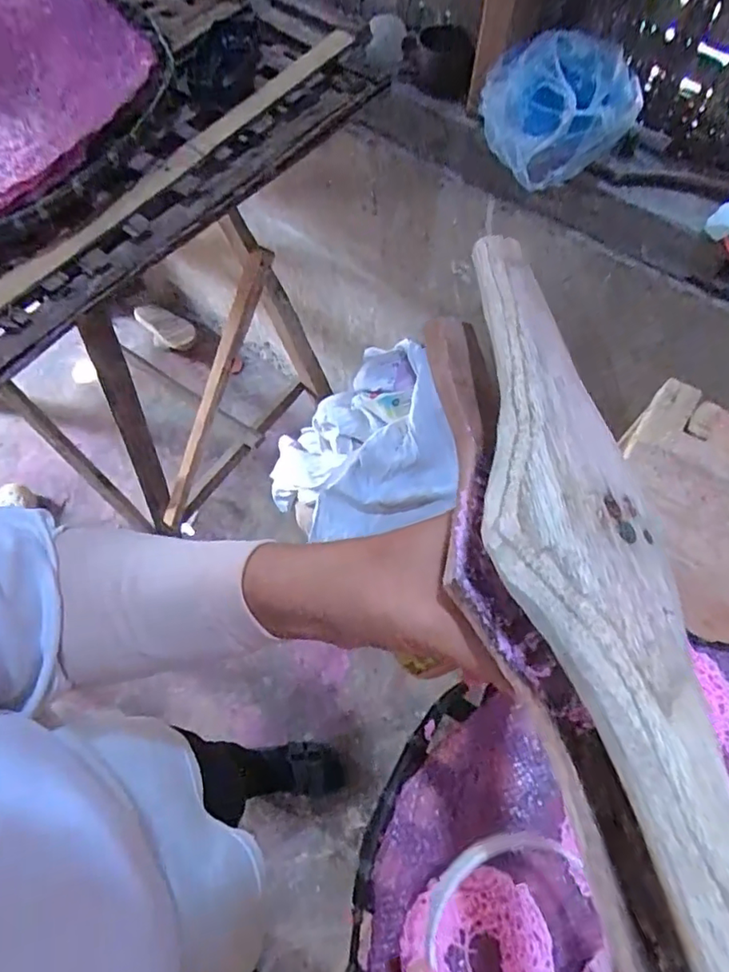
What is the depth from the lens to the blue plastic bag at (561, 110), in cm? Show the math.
Edges: (489, 148), (623, 53)
Real span parallel to the image plane ≈ 19.7 cm
Span in the image = sqrt((623 - 489)^2 + (148 - 53)^2) = 164 px
Focal length ≈ 570 px
Depth = focal length * real span / span in the image = 570 * 19.7 / 164 = 68.5 cm
